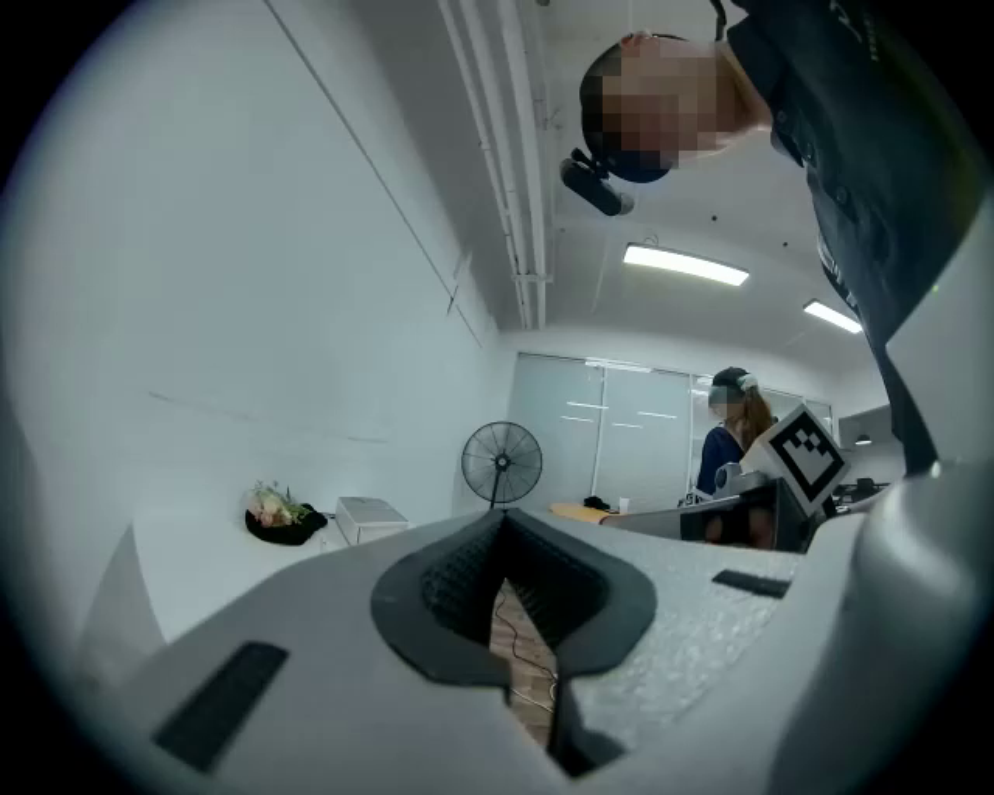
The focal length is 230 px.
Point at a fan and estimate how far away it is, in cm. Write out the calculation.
Pixel: (502, 457)
Edges: (474, 434), (530, 490)
Size in the image = sqrt((530 - 474)**2 + (490 - 434)**2) = 79 px
Physical size ~ 82.6 cm
Depth = focal length * physical size / size in the image = 230 * 82.6 / 79 = 240.5 cm
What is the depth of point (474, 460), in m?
2.424
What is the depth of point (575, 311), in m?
2.899
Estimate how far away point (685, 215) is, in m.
1.627
